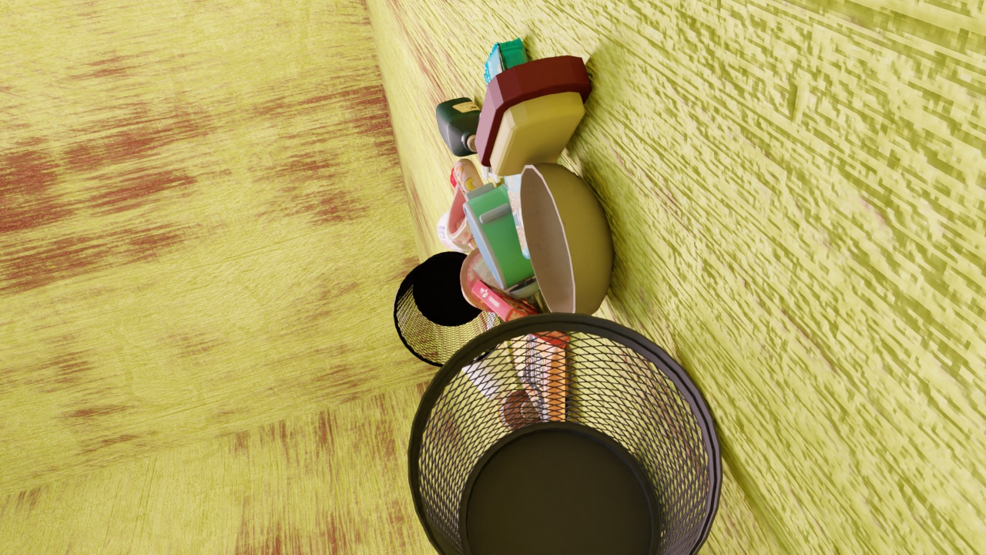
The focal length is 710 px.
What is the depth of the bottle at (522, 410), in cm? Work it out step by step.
Opposite edges: (511, 392), (527, 426)
Actual span ≈ 6.0 cm
Span in the image = √((527 - 511)² + (426 - 392)²) = 38 px
Distance = focal length × actual span / span in the image = 710 × 6.0 / 38 = 112.1 cm
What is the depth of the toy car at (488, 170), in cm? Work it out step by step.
Opposite edges: (474, 141), (503, 182)
Actual span ≈ 6.3 cm
Span in the image = √((503 - 474)² + (182 - 141)²) = 50 px
Distance = focal length × actual span / span in the image = 710 × 6.3 / 50 = 89.5 cm
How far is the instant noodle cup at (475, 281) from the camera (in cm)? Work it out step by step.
Opposite edges: (468, 254), (526, 315)
Actual span ≈ 12.2 cm
Span in the image = √((526 - 468)² + (315 - 254)²) = 84 px
Distance = focal length × actual span / span in the image = 710 × 12.2 / 84 = 103.1 cm
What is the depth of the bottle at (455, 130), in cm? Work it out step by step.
Opposite edges: (458, 98), (458, 156)
Actual span ≈ 8.5 cm
Span in the image = 156 - 98 = 58 px
Distance = focal length × actual span / span in the image = 710 × 8.5 / 58 = 104.1 cm
